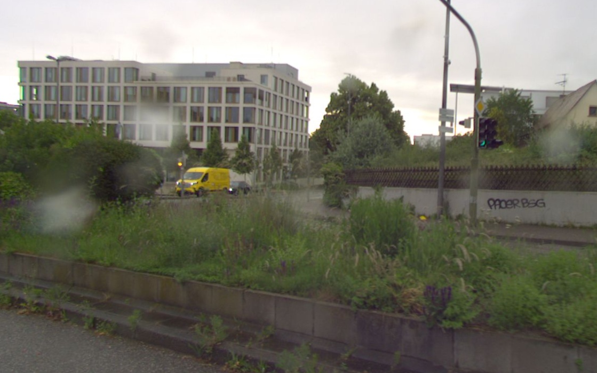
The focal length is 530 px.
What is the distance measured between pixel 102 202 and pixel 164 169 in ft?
4.31

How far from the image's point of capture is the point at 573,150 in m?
16.7

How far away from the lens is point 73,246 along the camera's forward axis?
704cm

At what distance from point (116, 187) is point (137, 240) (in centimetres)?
387

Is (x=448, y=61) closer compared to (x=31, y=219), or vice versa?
(x=31, y=219)

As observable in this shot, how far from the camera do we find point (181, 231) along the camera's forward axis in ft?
22.9

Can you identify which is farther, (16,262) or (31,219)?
(31,219)

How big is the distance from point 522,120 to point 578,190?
173 ft

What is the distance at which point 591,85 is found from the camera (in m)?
45.1

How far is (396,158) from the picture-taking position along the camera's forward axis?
2347cm

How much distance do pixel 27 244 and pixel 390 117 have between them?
4728cm

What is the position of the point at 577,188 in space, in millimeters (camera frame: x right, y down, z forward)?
(7738, 59, 13961)

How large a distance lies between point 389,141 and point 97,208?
64.1 ft

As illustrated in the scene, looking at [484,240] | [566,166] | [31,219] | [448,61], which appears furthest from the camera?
[448,61]

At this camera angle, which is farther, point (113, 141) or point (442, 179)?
point (442, 179)

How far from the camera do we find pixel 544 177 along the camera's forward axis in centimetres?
1474

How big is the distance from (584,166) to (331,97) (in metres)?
37.0

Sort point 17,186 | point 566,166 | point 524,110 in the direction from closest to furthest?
point 17,186 < point 566,166 < point 524,110

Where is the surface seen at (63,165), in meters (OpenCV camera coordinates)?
(-4.16, -0.38, 10.14)

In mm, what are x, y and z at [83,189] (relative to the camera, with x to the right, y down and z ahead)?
(-3857, 34, 10246)

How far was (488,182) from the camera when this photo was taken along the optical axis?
16.5m

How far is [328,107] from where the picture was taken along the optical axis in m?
50.5

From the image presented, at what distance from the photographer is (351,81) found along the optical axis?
50277 millimetres
